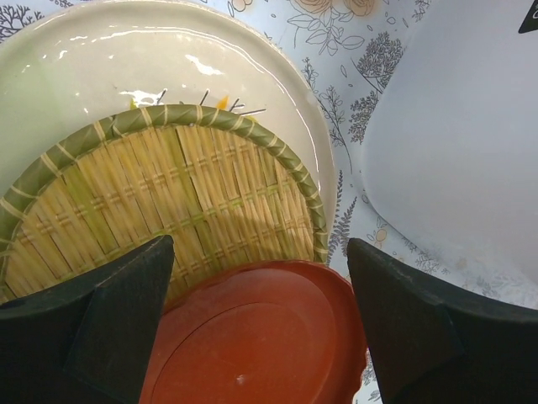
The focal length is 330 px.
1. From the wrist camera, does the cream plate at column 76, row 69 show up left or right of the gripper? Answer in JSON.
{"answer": "left"}
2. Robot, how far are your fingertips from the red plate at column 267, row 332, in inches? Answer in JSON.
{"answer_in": 2.8}
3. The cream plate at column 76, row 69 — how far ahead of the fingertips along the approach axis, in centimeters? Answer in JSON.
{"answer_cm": 5.8}
